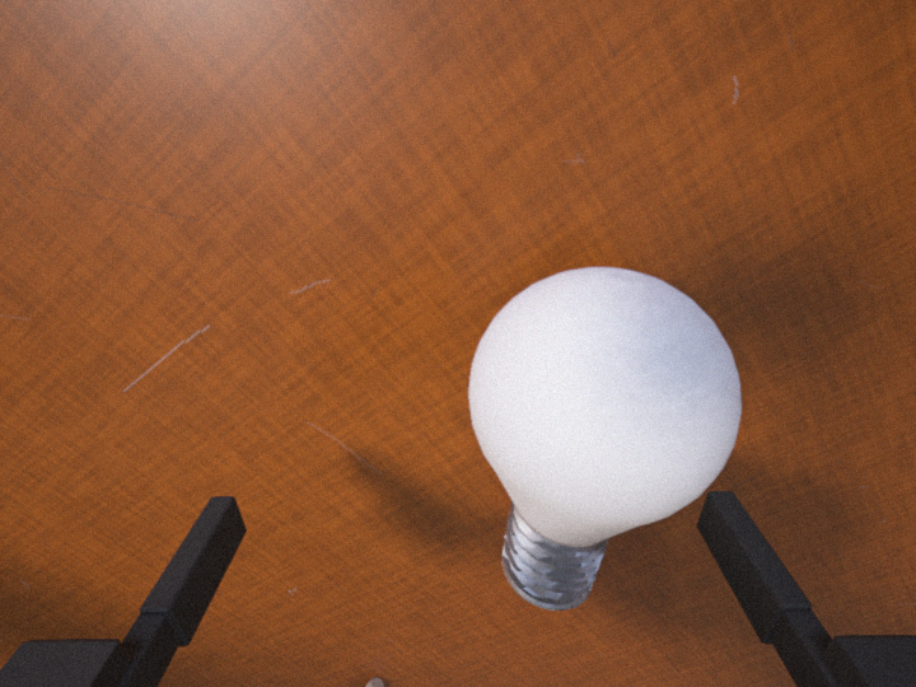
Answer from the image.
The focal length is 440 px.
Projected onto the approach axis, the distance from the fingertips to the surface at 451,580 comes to 0.034m.
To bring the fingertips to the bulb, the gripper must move 0.020m to the right, 0.039m up and 0.016m back.
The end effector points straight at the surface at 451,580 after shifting 0.006m to the left and 0.077m down.
